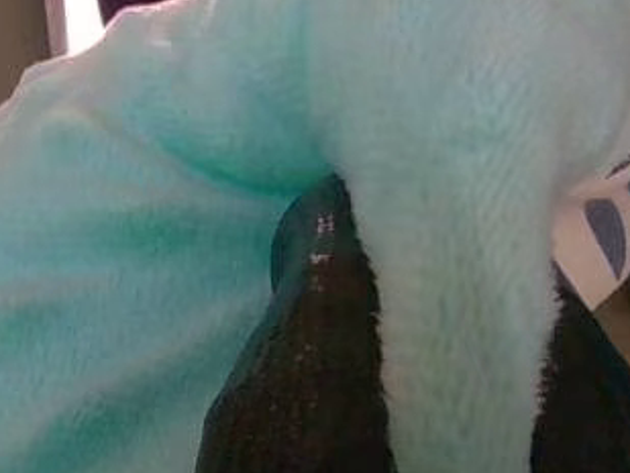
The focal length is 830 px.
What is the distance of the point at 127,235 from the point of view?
11.0 cm

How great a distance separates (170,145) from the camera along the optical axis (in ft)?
0.374

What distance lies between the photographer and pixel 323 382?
62 millimetres

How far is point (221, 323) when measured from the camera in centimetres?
10.5

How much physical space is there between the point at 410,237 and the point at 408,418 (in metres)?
0.014

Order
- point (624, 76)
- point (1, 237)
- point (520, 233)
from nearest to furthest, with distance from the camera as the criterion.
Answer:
1. point (520, 233)
2. point (624, 76)
3. point (1, 237)

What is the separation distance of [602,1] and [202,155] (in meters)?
0.055

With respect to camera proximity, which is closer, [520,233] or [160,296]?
[520,233]

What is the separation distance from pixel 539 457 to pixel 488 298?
12 mm

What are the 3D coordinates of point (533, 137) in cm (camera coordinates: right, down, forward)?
(1.8, -0.8, 6.8)

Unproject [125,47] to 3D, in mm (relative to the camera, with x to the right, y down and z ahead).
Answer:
(-29, -29, 126)

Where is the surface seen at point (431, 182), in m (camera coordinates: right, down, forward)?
(0.010, -0.004, 0.068)

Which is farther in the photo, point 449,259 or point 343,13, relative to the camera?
point 343,13

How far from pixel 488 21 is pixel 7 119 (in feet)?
0.297

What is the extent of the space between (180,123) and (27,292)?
0.029 metres

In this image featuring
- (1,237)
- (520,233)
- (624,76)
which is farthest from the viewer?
(1,237)

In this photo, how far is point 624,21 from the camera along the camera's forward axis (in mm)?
92

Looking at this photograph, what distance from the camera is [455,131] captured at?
0.068 meters

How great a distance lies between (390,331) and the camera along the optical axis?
6.5 centimetres

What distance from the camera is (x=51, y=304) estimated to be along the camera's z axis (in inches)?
4.11

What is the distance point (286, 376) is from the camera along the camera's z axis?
0.063m

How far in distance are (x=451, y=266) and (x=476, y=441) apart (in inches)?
0.51

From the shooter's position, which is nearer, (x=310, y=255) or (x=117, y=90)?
(x=310, y=255)
